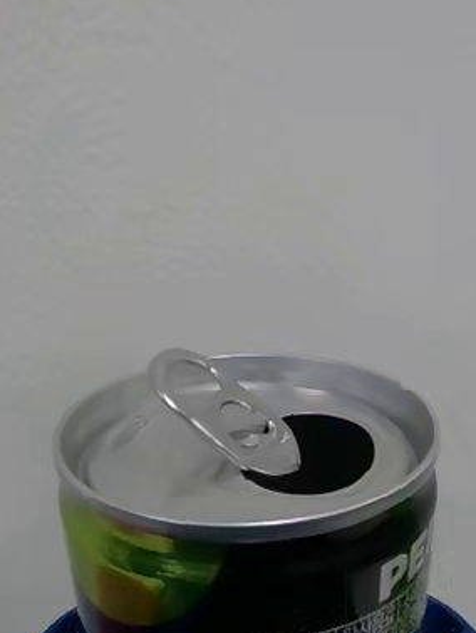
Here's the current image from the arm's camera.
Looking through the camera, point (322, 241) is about 18.7 cm away.
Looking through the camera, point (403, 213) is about 18.9 cm away.
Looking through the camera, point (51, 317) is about 18.4 cm away.
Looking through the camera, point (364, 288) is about 19.1 cm away.
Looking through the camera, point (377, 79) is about 18.3 cm away.
